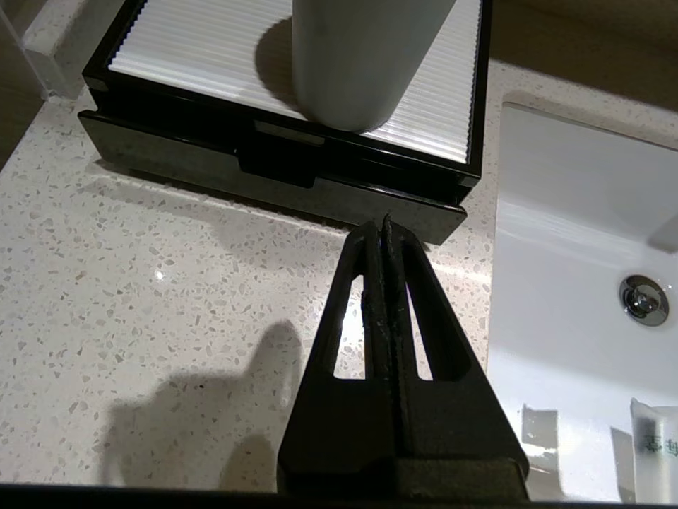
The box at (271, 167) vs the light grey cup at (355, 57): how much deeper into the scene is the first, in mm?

The extra depth of the box at (271, 167) over the light grey cup at (355, 57) is 55 millimetres.

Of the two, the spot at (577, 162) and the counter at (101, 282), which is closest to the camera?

Of the spot at (577, 162) and the counter at (101, 282), nearest the camera position is the counter at (101, 282).

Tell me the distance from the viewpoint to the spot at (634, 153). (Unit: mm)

The distance from the camera to the spot at (634, 153) is 404 millimetres.

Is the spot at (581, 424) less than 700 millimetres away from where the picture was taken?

yes

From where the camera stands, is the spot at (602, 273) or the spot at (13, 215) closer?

Of the spot at (602, 273) and the spot at (13, 215), the shallower in depth is the spot at (13, 215).

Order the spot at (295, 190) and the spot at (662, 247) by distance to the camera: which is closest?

Out of the spot at (295, 190) and the spot at (662, 247), closest to the camera is the spot at (295, 190).

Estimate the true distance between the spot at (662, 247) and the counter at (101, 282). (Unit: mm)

The real-world distance between the spot at (662, 247) and the counter at (101, 282) is approximately 546 millimetres.

